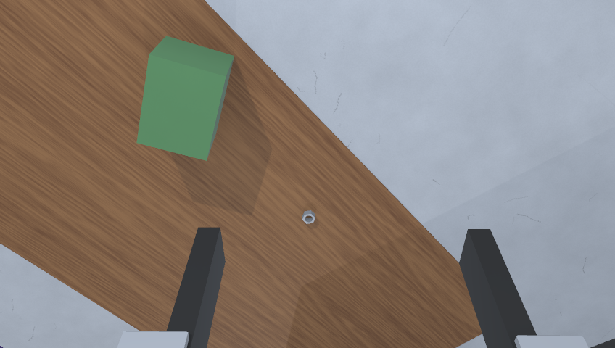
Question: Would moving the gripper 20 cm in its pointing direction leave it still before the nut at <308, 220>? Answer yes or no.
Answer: no

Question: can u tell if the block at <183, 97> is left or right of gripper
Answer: left

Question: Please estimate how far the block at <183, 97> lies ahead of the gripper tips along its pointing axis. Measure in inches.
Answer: around 5.5 in

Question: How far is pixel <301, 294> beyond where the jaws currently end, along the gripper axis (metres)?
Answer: around 0.167 m

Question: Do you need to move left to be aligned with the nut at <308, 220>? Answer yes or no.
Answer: yes

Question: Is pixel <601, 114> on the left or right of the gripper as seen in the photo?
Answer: right

